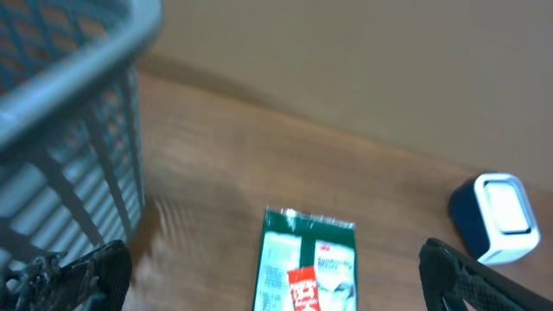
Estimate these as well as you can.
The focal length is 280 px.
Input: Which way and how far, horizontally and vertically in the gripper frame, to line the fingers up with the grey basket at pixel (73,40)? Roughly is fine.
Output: Left 17cm; up 6cm
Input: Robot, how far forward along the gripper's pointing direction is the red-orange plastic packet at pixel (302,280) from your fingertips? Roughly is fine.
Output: 15cm
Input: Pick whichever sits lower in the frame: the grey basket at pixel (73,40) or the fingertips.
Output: The fingertips
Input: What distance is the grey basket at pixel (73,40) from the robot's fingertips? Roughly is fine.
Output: 26cm
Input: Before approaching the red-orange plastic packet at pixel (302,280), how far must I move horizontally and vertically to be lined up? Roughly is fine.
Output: Right 3cm; down 19cm
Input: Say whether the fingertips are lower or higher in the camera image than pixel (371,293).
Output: Higher
